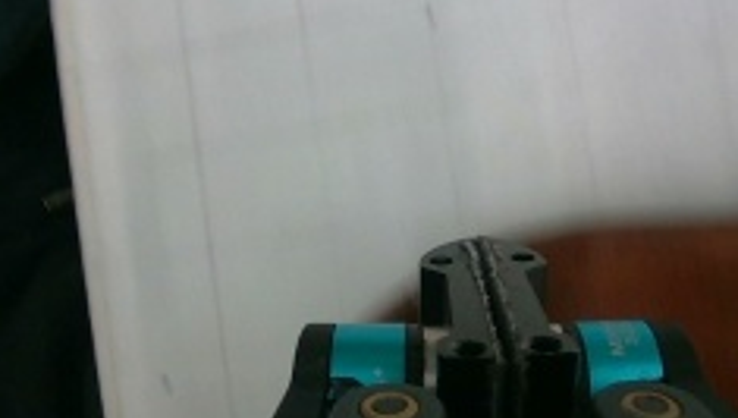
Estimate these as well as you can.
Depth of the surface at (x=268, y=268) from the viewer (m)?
Maybe 0.127 meters.
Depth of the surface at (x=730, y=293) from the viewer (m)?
Maybe 0.095 meters.
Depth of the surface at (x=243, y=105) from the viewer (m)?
Maybe 0.131 meters.
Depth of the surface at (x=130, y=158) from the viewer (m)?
Maybe 0.135 meters.
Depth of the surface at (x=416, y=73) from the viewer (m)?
Maybe 0.125 meters.
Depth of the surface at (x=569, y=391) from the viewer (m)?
Maybe 0.071 meters.
